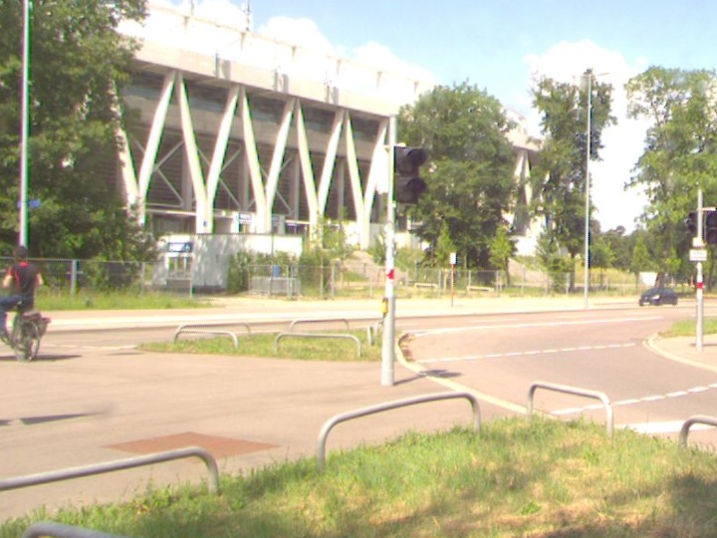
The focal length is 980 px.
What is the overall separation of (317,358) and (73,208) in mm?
34429

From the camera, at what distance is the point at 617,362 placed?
18192 mm

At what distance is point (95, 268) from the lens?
50.6 meters

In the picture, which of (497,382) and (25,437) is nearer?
(25,437)

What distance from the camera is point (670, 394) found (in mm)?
12658

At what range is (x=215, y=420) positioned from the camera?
10.3 metres

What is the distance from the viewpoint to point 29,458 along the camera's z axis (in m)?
8.64

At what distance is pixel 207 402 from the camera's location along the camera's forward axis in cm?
1173

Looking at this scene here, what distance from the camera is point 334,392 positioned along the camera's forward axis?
12.6 meters

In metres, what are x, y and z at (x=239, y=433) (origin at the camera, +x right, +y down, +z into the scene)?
(-1.02, 1.45, 9.45)

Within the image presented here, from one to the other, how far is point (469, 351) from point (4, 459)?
42.9ft

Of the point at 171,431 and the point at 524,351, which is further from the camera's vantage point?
the point at 524,351

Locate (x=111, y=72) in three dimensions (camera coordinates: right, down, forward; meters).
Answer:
(-12.03, -9.62, 54.14)

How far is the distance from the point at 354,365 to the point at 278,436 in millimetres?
7287

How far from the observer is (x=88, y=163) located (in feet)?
168

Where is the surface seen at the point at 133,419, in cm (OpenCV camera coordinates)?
(-213, 144, 1050)

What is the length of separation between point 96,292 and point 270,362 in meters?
33.9

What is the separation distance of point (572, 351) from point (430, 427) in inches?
483

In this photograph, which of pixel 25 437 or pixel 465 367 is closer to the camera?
pixel 25 437

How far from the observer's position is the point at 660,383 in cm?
1392

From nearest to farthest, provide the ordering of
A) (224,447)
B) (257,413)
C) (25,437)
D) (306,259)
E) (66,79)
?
(224,447) < (25,437) < (257,413) < (66,79) < (306,259)

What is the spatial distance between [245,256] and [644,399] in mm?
54589

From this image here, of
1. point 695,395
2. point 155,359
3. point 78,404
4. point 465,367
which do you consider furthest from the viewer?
point 155,359
